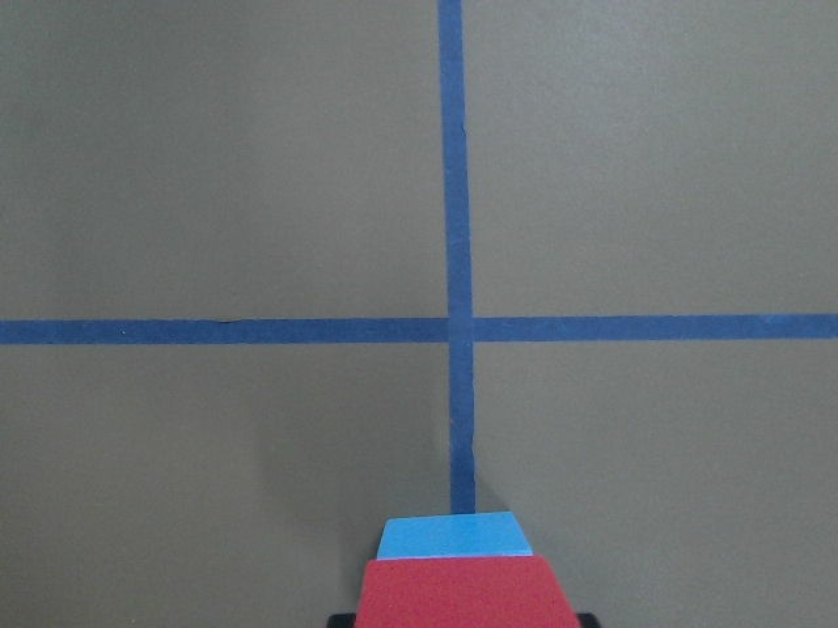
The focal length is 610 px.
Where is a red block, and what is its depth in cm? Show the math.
Position in the image: (492, 592)
Edges: (363, 592), (562, 592)
Apparent size = 562 - 363 = 199 px
Physical size: about 5.1 cm
Distance from the camera = focal length * physical size / apparent size = 610 * 5.1 / 199 = 15.6 cm
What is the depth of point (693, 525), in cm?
24.1
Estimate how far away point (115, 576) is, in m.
0.244
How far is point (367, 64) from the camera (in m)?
0.252
